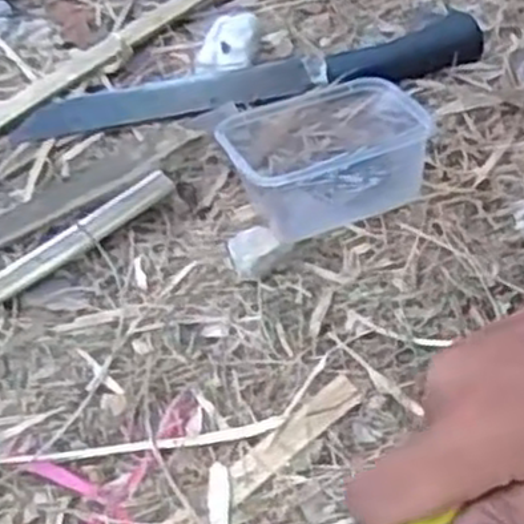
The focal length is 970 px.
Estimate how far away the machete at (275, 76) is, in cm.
61.9
